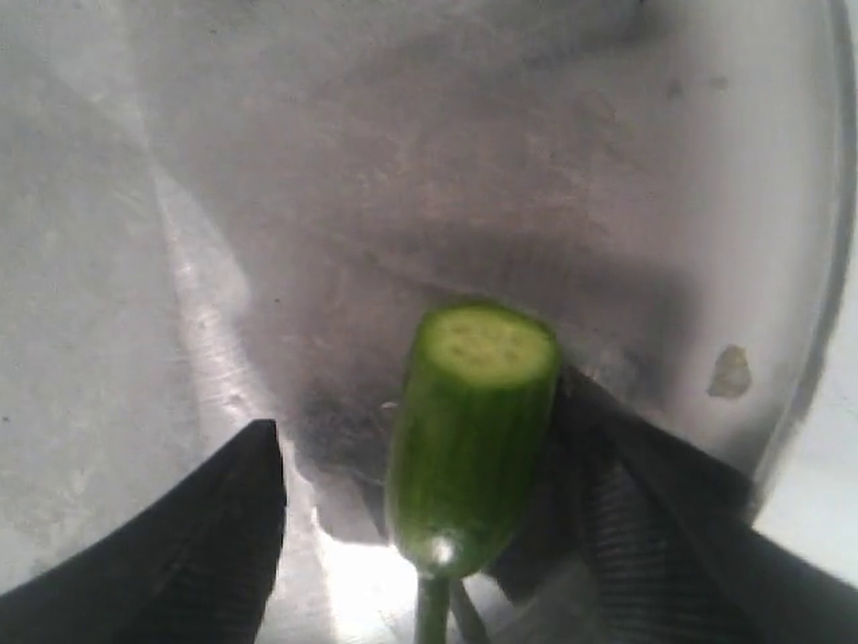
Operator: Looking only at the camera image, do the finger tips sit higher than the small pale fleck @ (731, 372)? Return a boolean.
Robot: False
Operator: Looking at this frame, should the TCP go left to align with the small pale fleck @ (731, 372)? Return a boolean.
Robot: False
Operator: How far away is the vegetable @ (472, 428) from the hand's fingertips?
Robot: ~0.023 metres
